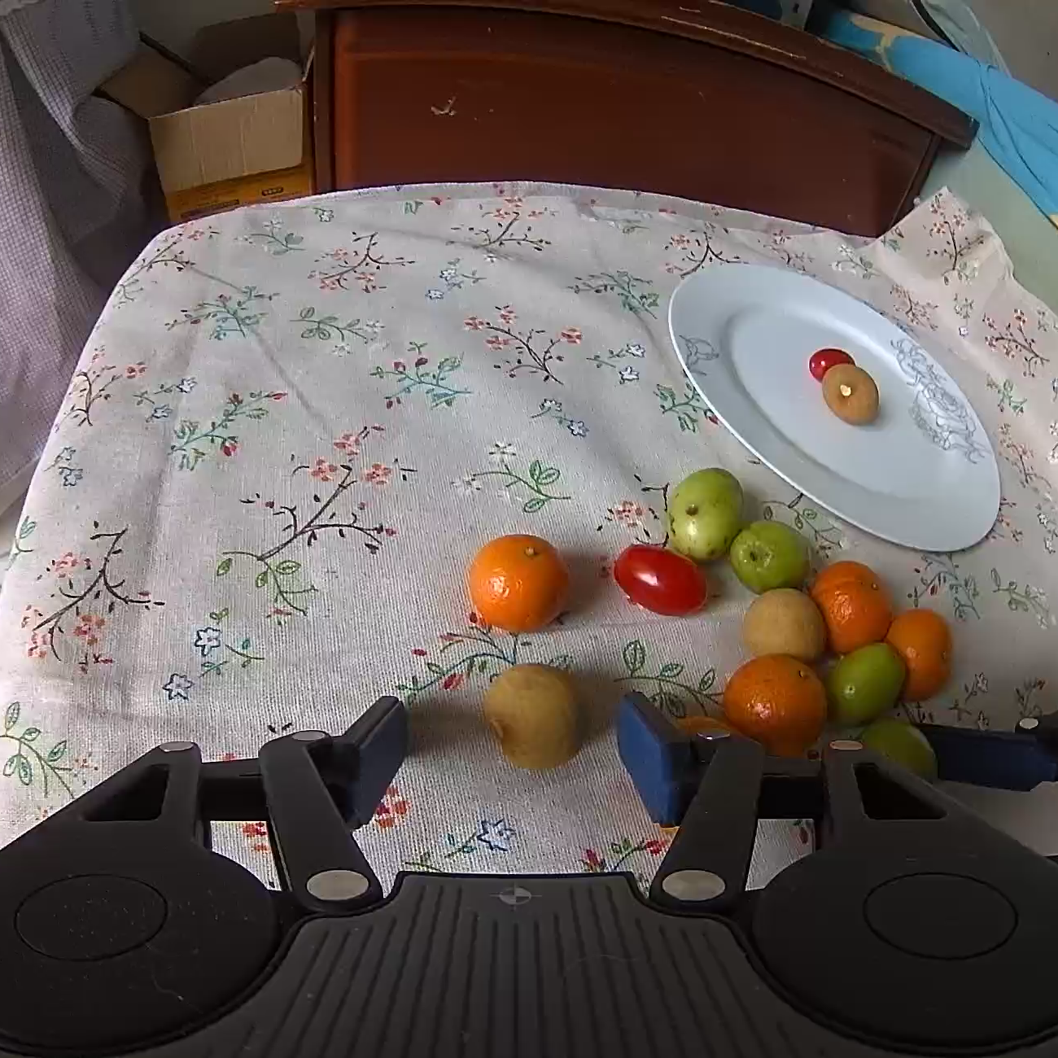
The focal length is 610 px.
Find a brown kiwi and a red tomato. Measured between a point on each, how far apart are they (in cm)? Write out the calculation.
Brown kiwi: at (533, 714), depth ≈ 15.1 cm
Red tomato: at (659, 579), depth ≈ 18.8 cm
Offset in the image plane ≈ 5.2 cm
Depth offset = 18.8 − 15.1 = 3.7 cm
Straight-line distance = √(offset in the image plane² + depth offset²) = √(5.2² + 3.7²) = 6.4 cm
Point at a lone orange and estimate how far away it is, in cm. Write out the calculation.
Location: (518, 583)
Edge pixels: (468, 583), (569, 583)
Size in the image = 569 − 468 = 101 px
Actual size ≈ 3.0 cm
Distance = focal length × actual size / size in the image = 610 × 3.0 / 101 = 18.1 cm
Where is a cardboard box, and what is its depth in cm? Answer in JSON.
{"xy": [232, 147], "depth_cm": 34.8}
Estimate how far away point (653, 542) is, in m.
0.211
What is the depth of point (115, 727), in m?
0.146
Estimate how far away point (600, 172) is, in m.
0.331
